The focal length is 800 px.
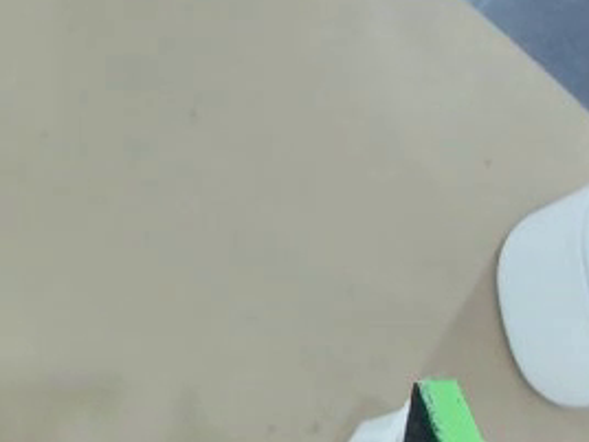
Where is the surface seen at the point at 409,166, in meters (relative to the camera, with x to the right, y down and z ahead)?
(0.073, -0.034, 0.501)

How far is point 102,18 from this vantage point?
461mm

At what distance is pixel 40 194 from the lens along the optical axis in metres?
0.424

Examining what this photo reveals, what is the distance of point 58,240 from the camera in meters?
0.420

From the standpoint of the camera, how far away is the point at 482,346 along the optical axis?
0.486m

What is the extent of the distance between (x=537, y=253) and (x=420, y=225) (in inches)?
2.98

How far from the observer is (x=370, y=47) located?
1.689ft

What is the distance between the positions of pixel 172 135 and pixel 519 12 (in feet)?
4.867

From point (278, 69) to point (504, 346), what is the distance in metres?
0.224

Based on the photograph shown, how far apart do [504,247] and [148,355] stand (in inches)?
9.18

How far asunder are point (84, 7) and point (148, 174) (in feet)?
0.369

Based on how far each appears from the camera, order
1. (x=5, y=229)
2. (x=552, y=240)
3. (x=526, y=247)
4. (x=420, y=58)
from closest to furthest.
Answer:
(x=5, y=229) → (x=552, y=240) → (x=526, y=247) → (x=420, y=58)

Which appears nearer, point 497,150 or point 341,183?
point 341,183

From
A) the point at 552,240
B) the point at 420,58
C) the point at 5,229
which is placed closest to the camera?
the point at 5,229

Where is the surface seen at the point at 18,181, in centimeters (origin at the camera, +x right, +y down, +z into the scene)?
(-15.1, -2.1, 42.1)

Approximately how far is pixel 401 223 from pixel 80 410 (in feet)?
0.722

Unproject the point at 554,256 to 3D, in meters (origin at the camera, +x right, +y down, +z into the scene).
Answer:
(0.148, 0.021, 0.437)

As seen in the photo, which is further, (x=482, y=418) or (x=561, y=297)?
(x=482, y=418)

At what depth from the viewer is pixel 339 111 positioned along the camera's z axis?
49.5cm

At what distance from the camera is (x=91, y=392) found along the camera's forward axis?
40.6 cm

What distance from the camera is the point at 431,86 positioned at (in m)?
0.523

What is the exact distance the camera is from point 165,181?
44.8 cm

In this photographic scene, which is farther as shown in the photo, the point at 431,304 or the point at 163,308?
the point at 431,304
